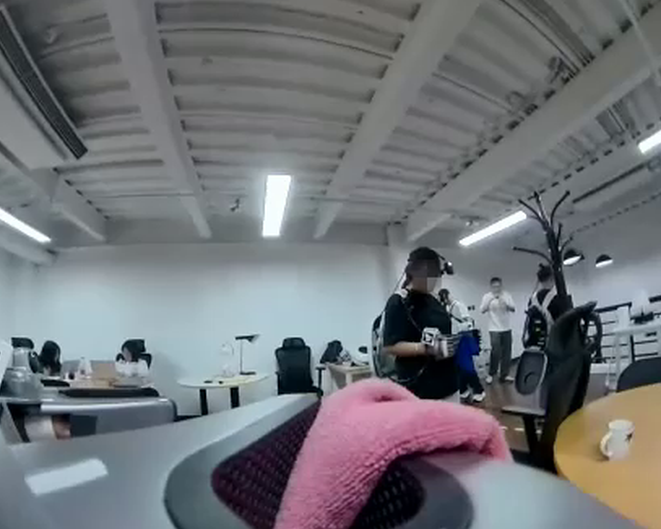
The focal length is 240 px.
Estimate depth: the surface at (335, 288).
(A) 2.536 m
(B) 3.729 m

(B)

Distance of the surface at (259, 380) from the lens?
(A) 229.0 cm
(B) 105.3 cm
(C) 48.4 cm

(A)

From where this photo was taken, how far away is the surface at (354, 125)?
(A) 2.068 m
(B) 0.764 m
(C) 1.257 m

(A)

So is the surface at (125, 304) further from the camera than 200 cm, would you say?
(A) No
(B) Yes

(B)

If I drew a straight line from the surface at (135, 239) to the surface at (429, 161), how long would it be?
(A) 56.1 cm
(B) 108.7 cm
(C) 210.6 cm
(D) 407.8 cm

(D)

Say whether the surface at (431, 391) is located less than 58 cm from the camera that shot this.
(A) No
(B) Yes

(A)

